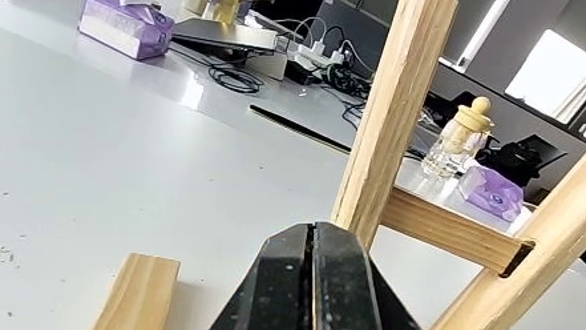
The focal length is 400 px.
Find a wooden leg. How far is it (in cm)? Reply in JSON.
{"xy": [423, 21], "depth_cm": 18.4}
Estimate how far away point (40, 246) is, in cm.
25.7
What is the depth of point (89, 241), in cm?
27.9
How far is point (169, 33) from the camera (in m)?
0.690
